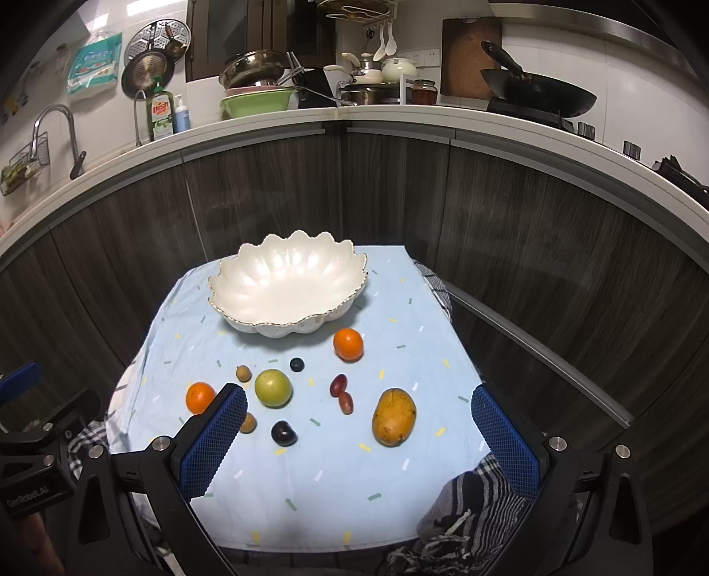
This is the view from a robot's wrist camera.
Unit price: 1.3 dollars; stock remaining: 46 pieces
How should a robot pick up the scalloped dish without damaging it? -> Grip it gently and keep it level
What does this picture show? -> A gripper's view of a kitchen, with assorted fruit and a white scalloped bowl on a light blue cloth in front of dark wood-grain cabinets.
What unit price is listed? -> The listed unit price is 1.3 dollars.
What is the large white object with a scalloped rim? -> A bowl
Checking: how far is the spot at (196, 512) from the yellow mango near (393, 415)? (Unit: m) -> approx. 0.26 metres
